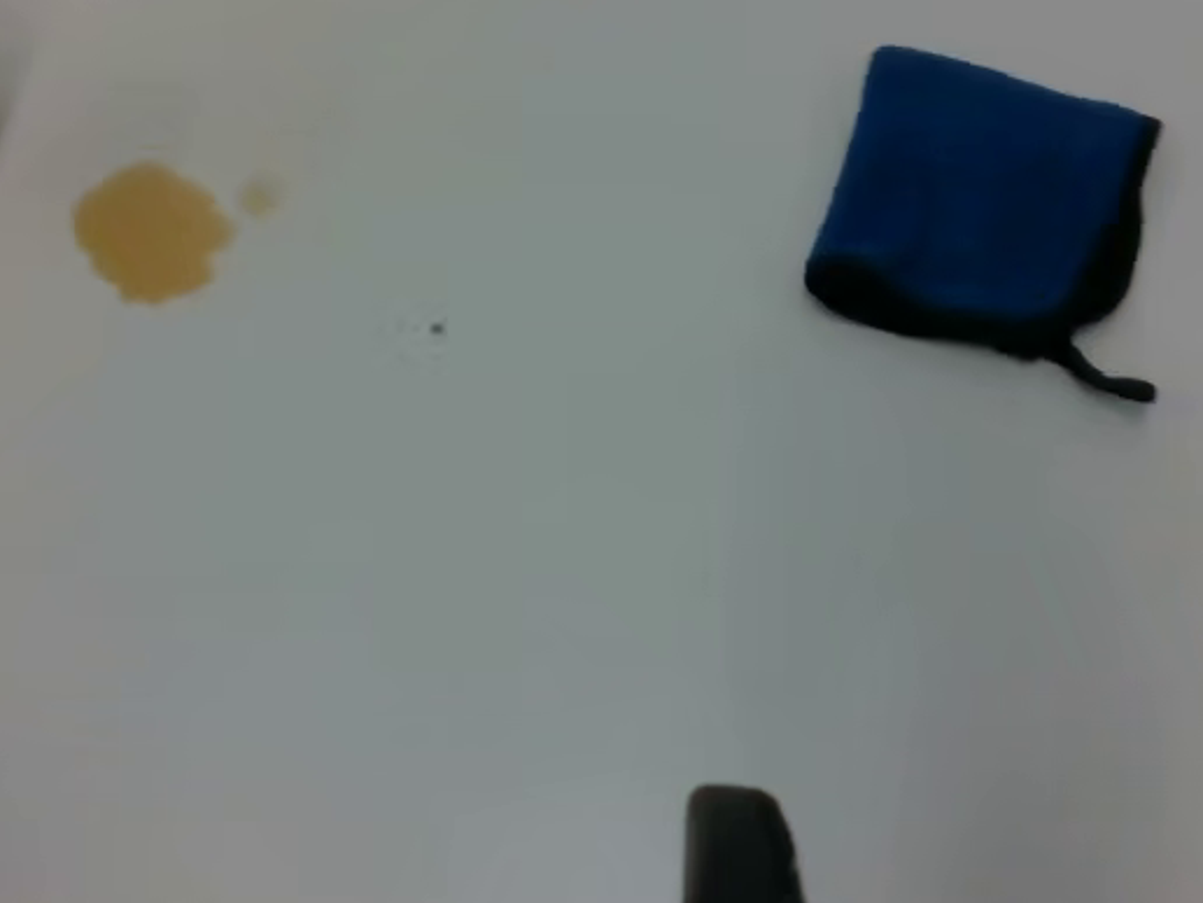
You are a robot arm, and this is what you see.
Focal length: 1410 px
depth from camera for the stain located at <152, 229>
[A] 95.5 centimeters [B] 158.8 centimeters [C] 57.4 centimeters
C
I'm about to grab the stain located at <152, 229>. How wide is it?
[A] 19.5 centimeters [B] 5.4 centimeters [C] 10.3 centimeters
B
